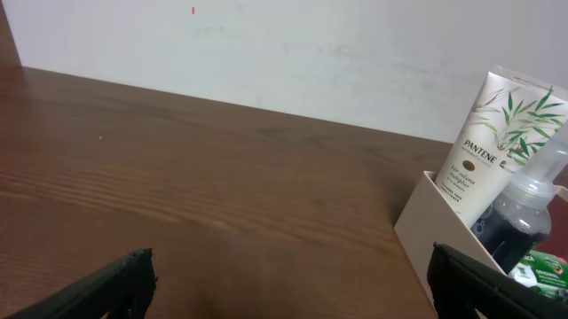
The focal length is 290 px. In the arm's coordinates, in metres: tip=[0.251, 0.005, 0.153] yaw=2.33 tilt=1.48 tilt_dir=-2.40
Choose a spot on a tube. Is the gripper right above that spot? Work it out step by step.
Tube: pixel (517, 116)
Spot straight below the gripper: below the image
Error right in the image ≈ 0.190 m
Error up in the image ≈ 0.155 m
Image right, in the arm's axes = (cos(yaw), sin(yaw)) = (cos(2.33), sin(2.33)) = (-0.688, 0.725)
Image up, in the arm's axes = (-sin(yaw), cos(yaw)) = (-0.725, -0.688)
Move = error right × image right + error up × image up = 0.190 × (-0.688, 0.725) + 0.155 × (-0.725, -0.688) = (-0.243, 0.031) m
Goal = tip + move = (0.251, 0.005) + (-0.243, 0.031) = (0.008, 0.036) m
Distance to move = √((-0.243)² + 0.031²) = 0.245 m
Lined up (within 0.02 m)? 0.245 ≥ 0.02, so no
